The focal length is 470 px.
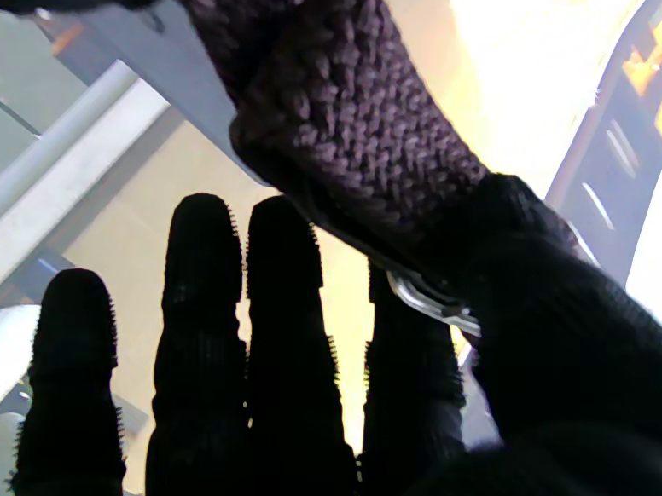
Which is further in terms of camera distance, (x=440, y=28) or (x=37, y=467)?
(x=440, y=28)

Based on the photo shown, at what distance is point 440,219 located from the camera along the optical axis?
0.295 feet

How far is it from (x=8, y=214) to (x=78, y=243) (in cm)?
4.7

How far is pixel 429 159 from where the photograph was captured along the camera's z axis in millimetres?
84

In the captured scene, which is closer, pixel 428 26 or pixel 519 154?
pixel 428 26

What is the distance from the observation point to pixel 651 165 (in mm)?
734

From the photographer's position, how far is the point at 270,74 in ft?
0.24

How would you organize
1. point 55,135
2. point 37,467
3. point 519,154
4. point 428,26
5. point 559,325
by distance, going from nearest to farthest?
point 559,325, point 37,467, point 55,135, point 428,26, point 519,154

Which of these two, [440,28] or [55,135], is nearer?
[55,135]

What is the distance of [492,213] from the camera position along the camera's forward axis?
8.5 cm

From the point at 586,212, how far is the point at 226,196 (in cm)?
48.9

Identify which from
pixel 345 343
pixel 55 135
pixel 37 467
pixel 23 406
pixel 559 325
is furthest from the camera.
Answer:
pixel 345 343

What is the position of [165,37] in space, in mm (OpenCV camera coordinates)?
(-128, -162, 351)

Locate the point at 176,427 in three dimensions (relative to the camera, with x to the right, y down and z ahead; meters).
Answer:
(-0.032, 0.037, 0.092)

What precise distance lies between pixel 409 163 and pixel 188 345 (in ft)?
0.20

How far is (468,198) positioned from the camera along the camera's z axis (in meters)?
0.09

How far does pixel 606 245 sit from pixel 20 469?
70.6cm

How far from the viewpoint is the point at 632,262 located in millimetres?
686

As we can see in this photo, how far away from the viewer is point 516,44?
0.59 m

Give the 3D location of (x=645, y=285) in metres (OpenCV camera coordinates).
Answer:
(0.433, 0.053, 0.697)

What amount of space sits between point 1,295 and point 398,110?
0.998ft

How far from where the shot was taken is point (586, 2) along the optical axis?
0.67 m
